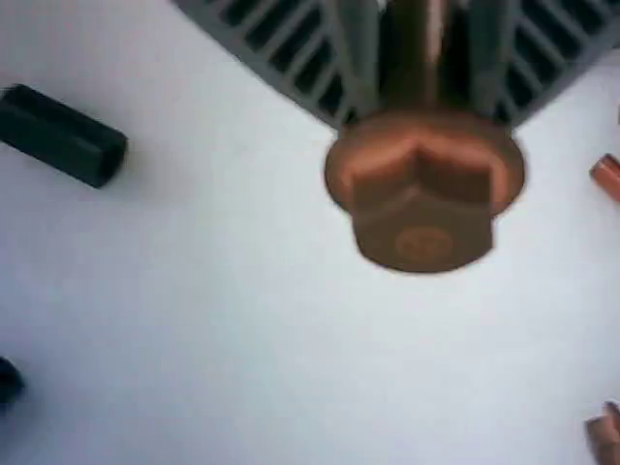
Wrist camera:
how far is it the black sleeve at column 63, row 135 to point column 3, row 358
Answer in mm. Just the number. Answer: 149
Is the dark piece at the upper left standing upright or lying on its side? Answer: It is lying on its side.
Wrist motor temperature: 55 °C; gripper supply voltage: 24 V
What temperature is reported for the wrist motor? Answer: The wrist motor temperature is 55 °C.
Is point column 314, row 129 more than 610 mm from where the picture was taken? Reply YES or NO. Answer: NO
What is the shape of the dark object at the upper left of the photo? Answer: A long hexagonal prism
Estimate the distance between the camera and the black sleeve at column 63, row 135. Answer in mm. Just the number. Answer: 256
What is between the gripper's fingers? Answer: A copper-coloured flanged bolt
